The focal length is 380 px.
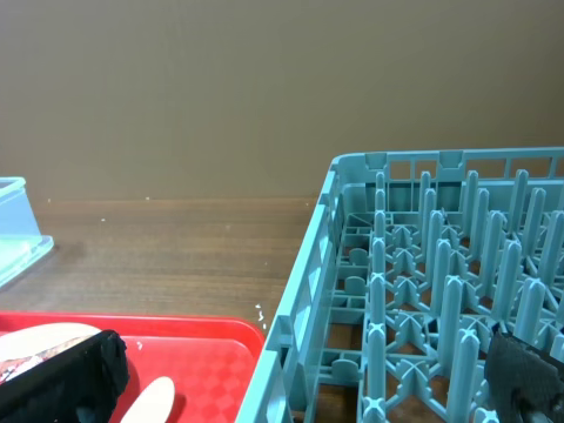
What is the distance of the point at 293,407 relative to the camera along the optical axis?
0.256 metres

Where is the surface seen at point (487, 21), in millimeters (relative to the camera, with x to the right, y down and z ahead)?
(266, -246, 474)

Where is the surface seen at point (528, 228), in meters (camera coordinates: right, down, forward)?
(0.266, 0.018, 0.393)

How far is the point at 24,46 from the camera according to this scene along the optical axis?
0.641m

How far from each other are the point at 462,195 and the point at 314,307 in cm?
30.4

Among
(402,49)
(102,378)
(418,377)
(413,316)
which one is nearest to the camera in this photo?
(102,378)

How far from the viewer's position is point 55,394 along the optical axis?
7.2cm

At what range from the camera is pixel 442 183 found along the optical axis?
1.620ft

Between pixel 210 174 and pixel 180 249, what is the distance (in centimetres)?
17.5

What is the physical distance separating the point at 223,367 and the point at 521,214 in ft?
1.239

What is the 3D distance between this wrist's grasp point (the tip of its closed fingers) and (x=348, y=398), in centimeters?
22.7

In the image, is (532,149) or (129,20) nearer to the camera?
(532,149)

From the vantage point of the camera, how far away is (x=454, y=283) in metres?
0.259

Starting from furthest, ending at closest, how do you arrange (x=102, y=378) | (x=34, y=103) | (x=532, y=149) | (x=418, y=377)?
(x=34, y=103), (x=532, y=149), (x=418, y=377), (x=102, y=378)

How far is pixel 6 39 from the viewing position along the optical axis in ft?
2.111

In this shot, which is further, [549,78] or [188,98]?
[188,98]

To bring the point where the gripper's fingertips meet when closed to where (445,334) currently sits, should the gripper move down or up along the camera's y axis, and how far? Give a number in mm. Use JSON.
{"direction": "down", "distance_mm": 58}

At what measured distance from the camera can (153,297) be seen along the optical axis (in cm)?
44.2

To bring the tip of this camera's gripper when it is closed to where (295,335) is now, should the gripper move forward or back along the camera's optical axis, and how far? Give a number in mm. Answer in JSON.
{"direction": "forward", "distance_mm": 151}

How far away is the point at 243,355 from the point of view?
342 mm

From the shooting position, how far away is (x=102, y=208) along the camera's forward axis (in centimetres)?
71.1

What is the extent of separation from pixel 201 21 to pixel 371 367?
1.713 feet

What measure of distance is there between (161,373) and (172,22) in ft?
1.583

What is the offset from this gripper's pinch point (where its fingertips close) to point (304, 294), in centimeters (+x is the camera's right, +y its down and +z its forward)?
(1.1, 2.4, 17.7)

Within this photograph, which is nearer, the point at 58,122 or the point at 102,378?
the point at 102,378

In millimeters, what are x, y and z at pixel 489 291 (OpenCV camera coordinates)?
(209, 81, 369)

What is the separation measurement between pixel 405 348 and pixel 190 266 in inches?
11.32
